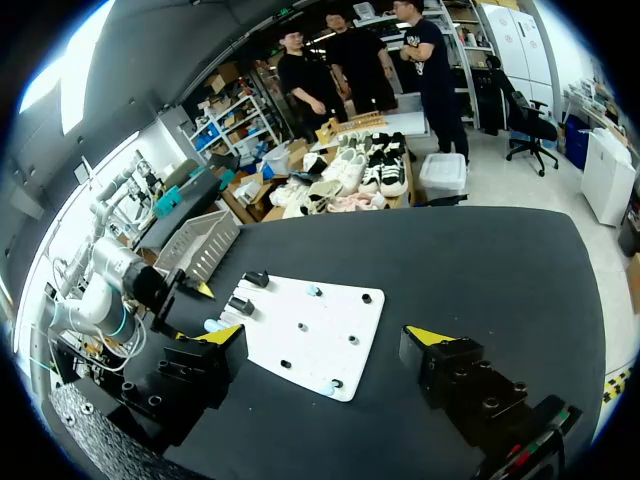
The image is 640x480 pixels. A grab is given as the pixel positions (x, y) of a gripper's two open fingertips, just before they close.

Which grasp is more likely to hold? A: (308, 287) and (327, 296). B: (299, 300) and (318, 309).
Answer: A

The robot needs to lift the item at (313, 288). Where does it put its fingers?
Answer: [[315, 278], [316, 308]]

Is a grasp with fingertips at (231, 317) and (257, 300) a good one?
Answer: Yes

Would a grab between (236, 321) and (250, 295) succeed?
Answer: Yes

